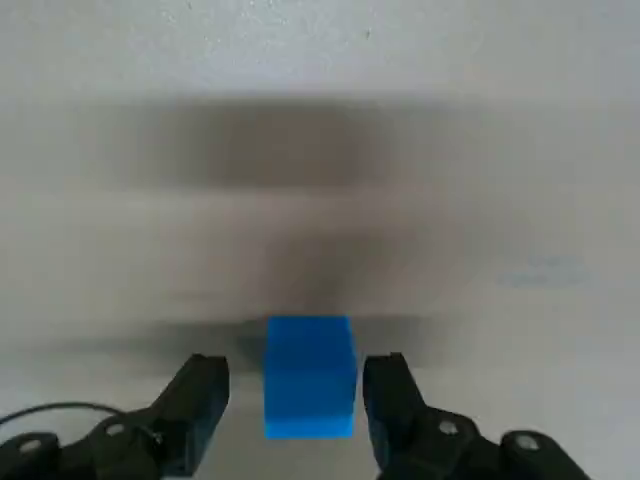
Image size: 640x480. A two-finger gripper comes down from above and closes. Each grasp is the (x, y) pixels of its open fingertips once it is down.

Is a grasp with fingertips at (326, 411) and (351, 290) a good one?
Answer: Yes

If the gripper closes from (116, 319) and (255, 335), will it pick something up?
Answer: No

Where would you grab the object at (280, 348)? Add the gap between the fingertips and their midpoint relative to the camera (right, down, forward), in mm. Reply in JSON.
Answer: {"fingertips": [[242, 355], [366, 354]], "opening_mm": 53, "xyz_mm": [-8, 48, 167]}

